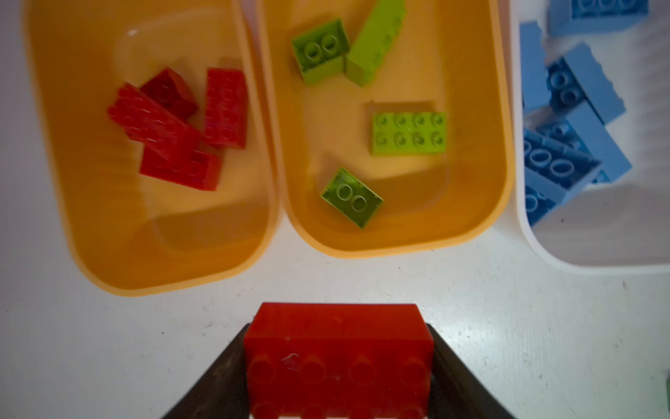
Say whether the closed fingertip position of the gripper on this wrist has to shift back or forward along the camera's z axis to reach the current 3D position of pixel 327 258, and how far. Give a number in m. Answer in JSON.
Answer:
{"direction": "forward", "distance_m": 0.141}

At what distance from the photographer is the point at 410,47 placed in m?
0.220

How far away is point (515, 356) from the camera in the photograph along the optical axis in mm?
229

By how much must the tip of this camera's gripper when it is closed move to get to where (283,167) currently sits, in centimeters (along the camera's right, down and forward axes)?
(-3.8, -7.7, 7.2)

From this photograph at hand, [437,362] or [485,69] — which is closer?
[437,362]

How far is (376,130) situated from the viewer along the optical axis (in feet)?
0.673

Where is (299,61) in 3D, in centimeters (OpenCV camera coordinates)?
(-3.3, -11.8, 20.6)

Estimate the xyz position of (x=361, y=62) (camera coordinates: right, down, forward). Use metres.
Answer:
(0.020, -0.110, 0.193)

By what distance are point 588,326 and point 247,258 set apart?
32.1 centimetres

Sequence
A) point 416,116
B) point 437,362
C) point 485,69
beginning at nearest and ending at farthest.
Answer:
point 437,362 → point 485,69 → point 416,116

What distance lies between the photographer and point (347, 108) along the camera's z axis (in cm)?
22.5

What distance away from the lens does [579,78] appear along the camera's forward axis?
0.611 ft

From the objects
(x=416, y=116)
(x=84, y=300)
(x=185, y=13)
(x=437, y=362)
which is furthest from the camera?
(x=84, y=300)

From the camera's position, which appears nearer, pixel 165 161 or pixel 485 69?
pixel 485 69

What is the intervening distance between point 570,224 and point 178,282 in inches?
13.53

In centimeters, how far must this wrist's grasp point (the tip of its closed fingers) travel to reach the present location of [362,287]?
14.5

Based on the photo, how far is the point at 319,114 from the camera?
0.226 m

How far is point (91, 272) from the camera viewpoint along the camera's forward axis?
0.177 meters

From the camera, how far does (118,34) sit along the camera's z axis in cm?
22.1

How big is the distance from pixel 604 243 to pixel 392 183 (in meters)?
0.188

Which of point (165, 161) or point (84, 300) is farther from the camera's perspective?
point (84, 300)

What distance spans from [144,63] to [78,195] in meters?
0.134

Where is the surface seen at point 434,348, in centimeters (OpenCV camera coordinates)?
(3.1, 4.2, 7.5)

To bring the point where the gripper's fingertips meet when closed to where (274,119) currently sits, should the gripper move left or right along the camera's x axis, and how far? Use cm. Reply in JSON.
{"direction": "left", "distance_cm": 4.3}

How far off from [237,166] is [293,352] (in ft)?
0.655

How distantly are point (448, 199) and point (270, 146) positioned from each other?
161 millimetres

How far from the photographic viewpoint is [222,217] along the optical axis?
0.235 metres
